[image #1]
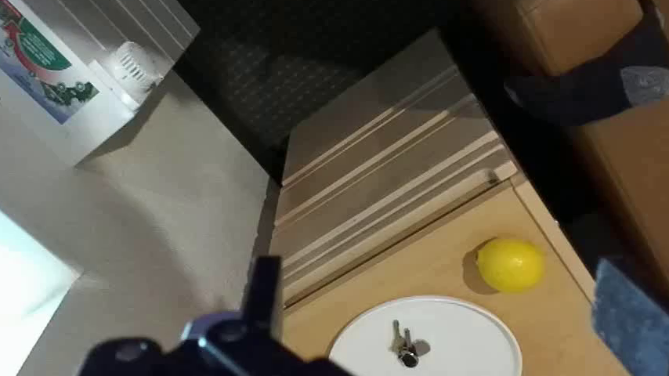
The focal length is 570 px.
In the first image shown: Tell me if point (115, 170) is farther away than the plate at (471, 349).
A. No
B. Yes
B
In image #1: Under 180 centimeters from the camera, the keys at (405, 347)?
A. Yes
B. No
A
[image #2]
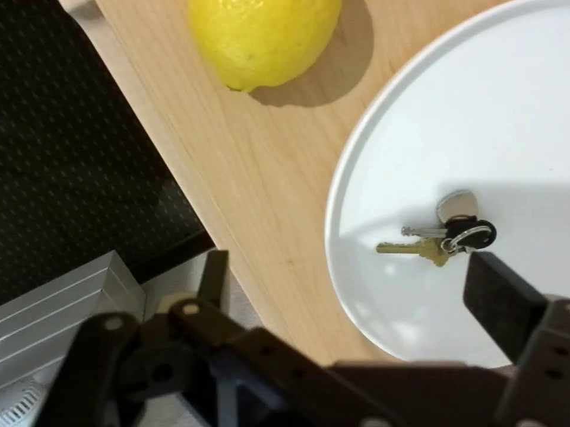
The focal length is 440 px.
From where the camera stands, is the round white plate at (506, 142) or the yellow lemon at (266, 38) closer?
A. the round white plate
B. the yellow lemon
B
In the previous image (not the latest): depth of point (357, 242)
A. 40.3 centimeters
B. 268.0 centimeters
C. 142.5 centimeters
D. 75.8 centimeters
D
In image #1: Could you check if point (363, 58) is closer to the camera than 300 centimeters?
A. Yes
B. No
A
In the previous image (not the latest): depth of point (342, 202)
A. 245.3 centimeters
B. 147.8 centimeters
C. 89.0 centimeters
C
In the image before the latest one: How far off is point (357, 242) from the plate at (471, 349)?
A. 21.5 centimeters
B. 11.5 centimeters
A
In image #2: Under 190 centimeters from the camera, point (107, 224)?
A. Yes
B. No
A
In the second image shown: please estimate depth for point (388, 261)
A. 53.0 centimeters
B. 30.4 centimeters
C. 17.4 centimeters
B
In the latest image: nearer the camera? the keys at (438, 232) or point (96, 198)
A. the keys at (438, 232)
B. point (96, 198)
A
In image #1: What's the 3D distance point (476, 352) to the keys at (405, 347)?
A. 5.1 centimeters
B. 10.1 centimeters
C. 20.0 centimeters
B
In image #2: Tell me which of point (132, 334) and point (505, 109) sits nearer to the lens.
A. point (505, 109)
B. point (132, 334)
B
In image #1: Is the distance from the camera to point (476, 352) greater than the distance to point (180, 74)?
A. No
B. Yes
A
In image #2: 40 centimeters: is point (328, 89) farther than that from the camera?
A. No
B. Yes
A
